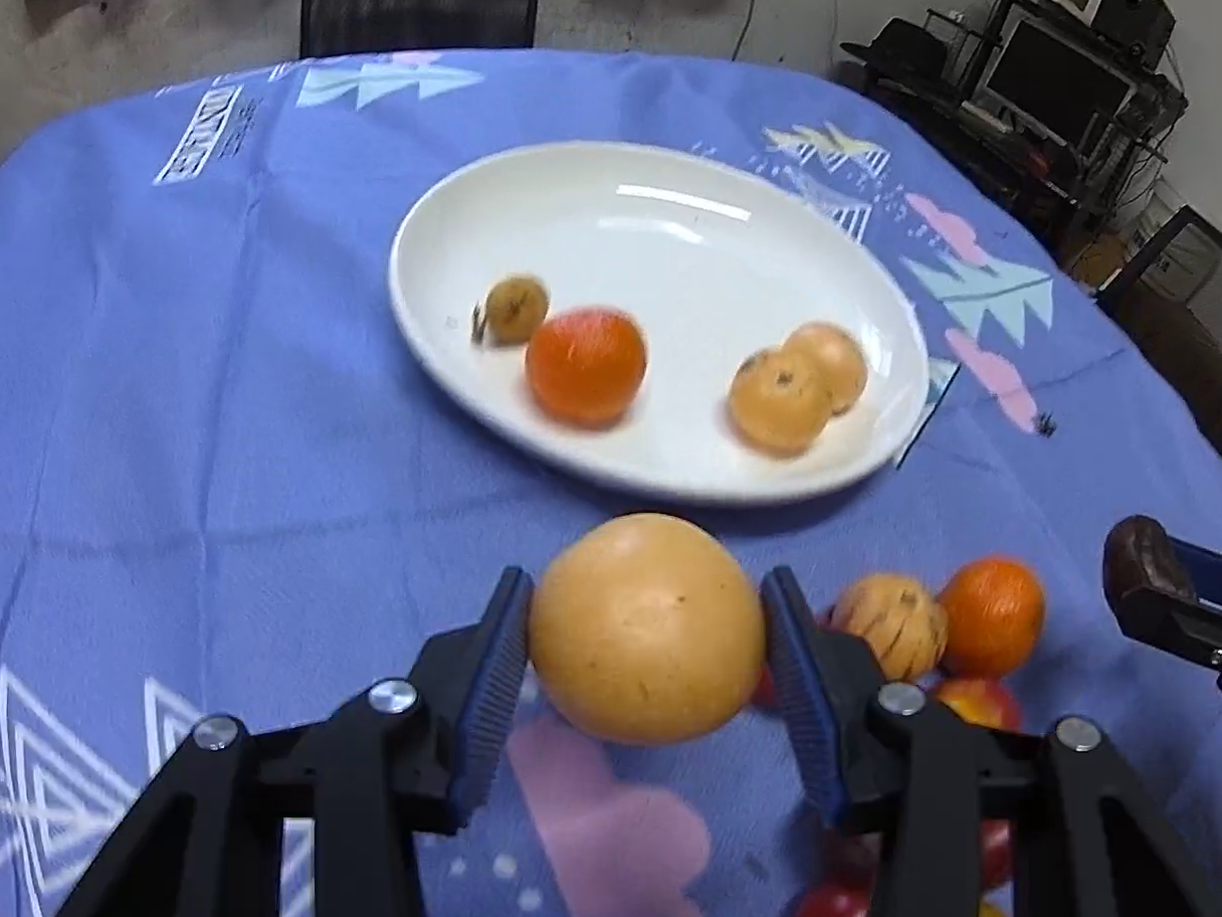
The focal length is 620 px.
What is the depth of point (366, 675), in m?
0.163
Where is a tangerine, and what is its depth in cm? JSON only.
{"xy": [586, 358], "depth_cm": 21.6}
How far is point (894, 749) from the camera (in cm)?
6.8
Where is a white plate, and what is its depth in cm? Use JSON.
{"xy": [715, 257], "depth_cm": 34.4}
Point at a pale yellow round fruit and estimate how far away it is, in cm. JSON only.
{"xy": [642, 616], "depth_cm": 9.8}
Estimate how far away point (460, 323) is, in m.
0.258
